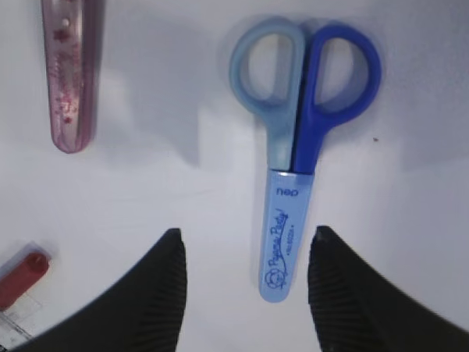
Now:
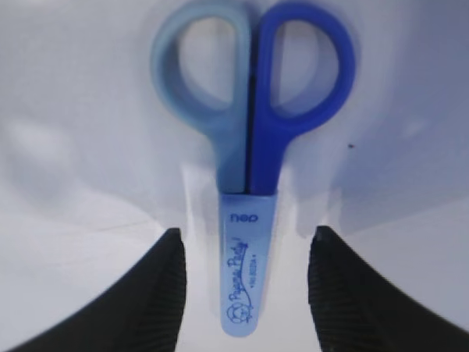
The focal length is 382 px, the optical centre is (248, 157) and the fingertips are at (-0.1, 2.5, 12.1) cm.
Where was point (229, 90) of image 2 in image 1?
[284, 90]
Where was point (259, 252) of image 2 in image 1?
[297, 223]
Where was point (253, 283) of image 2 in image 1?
[289, 251]
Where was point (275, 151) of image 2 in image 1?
[315, 139]
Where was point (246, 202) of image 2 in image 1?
[290, 179]
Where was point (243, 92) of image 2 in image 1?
[295, 92]
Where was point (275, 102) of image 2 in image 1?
[318, 101]
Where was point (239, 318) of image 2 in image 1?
[275, 283]
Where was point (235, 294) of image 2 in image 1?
[273, 260]
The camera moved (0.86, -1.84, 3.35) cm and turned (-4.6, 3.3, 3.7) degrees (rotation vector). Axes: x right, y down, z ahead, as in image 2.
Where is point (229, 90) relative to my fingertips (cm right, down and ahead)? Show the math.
Match in image 1: (284, 90)
Lens distortion: small
Corrected for the turn = (284, 90) rotated by (4.6, -3.3, -3.7) degrees = (257, 57)
Disparity in y = 57 - 90 = -33 px
Pixels from centre = 57 - 157 = -100 px
Depth = (focal length × move down - pixels from centre × move ahead) / disparity = (382 × (-1.84) - (-100) × 3.35) / (-33) = (-702.88 - (-335)) / (-33) = -367.88 / (-33) = 11.1 cm
Right of the camera = (x - centre x) × depth / focal length = (229 - 248) × 11.1 / 382 = -0.6 cm
Down from the camera = (y - centre y) × depth / focal length = (90 - 157) × 11.1 / 382 = -1.9 cm
Offset = (right, down, depth) - fingertips = (-0.6, -1.9, 11.1) - (-0.1, 2.5, 12.1) = (-0.5, -4.4, -1.0) cm
Would the fingertips close on that exact spot? no
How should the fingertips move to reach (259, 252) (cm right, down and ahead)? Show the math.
Match in image 1: (297, 223)
Lens distortion: small
Corrected for the turn = (297, 223) rotated by (4.6, -3.3, -3.7) degrees = (277, 189)
Disparity in y = 189 - 252 = -63 px
Pixels from centre = 189 - 157 = 32 px
Depth = (focal length × move down - pixels from centre × move ahead) / disparity = (382 × (-1.84) - 32 × 3.35) / (-63) = (-702.88 - 107.2) / (-63) = -810.08 / (-63) = 12.9 cm
Right of the camera = (x - centre x) × depth / focal length = (259 - 248) × 12.9 / 382 = 0.4 cm
Down from the camera = (y - centre y) × depth / focal length = (252 - 157) × 12.9 / 382 = 3.2 cm
Offset = (right, down, depth) - fingertips = (0.4, 3.2, 12.9) - (-0.1, 2.5, 12.1) = (0.5, 0.7, 0.8) cm
Would the fingertips close on that exact spot? yes
